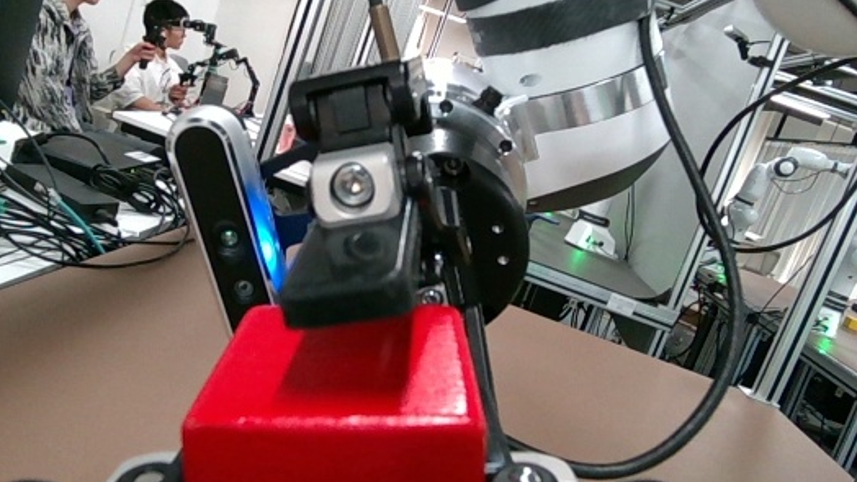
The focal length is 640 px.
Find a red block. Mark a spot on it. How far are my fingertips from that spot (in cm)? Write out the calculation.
Where the fingertips would meet: at (352, 419), depth ≈ 16.4 cm
Red block: at (334, 441), depth ≈ 10.1 cm
Forward = object depth - fingertip depth = 10.1 - 16.4 = -6.3 cm
Right of the fingertips ≈ 0.1 cm
Down from the fingertips ≈ -2.1 cm
Distance = sqrt(forward^2 + right^2 + down^2) = sqrt((-6.3)^2 + 0.1^2 + (-2.1)^2) = 6.6 cm
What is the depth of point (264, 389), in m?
0.11
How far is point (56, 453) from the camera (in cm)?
50.2
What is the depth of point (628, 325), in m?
2.21
